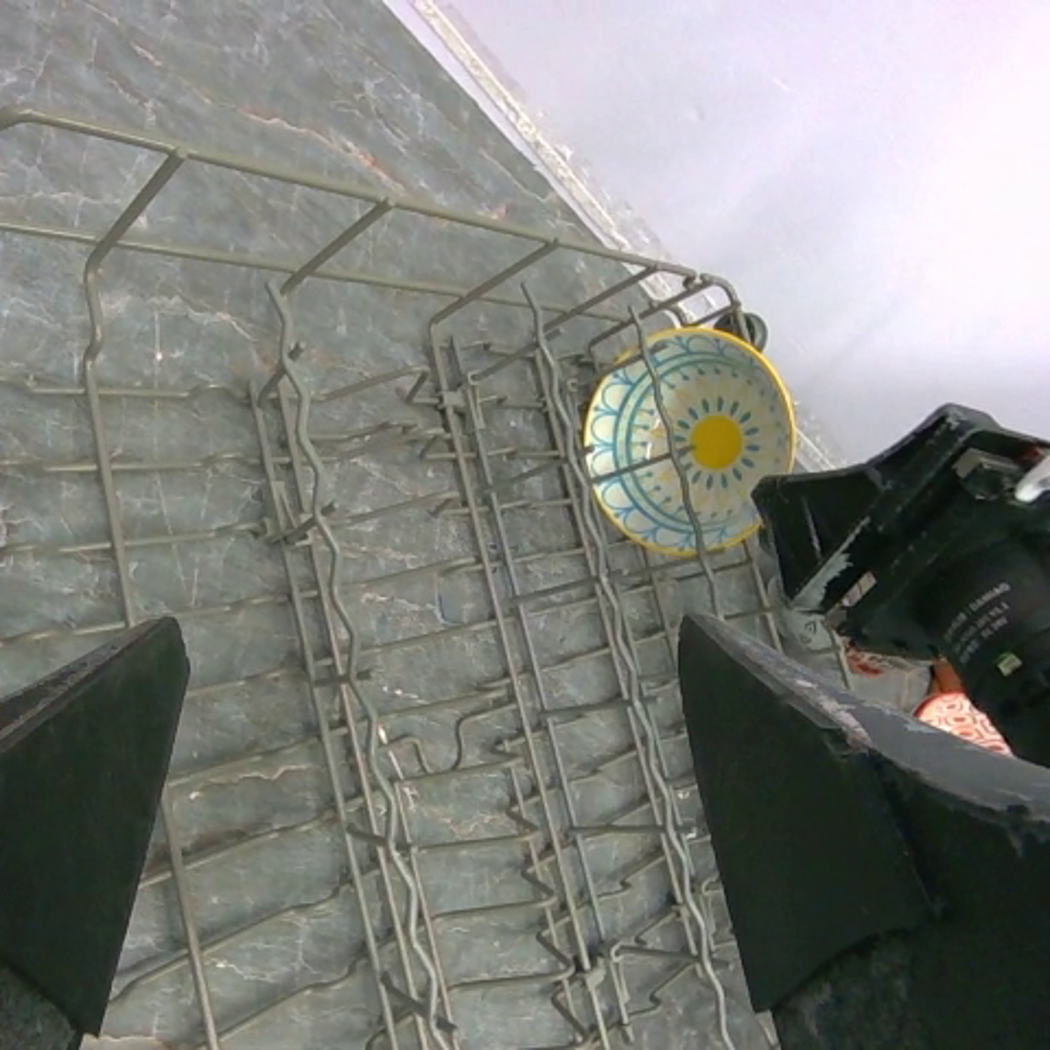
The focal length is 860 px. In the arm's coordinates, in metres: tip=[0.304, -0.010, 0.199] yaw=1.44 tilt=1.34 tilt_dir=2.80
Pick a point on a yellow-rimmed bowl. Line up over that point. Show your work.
Yellow-rimmed bowl: at (725, 399)
Spot straight below the gripper: (60, 743)
Error right in the picture ~ 0.310 m
Error up in the picture ~ 0.207 m
Picture right, in the arm's axes = (cos(yaw), sin(yaw)) = (cos(1.44), sin(1.44)) = (0.130, 0.991)
Picture up, in the arm's axes = (-sin(yaw), cos(yaw)) = (-0.991, 0.130)
Move = error right * picture right + error up * picture up = 0.310 * (0.130, 0.991) + 0.207 * (-0.991, 0.130) = (-0.165, 0.334) m
Target = tip + move = (0.304, -0.010) + (-0.165, 0.334) = (0.139, 0.324) m
Distance to move = sqrt((-0.165)**2 + 0.334**2) = 0.373 m
Lined up to begin with (within 0.02 m)? 0.373 >= 0.02, so no
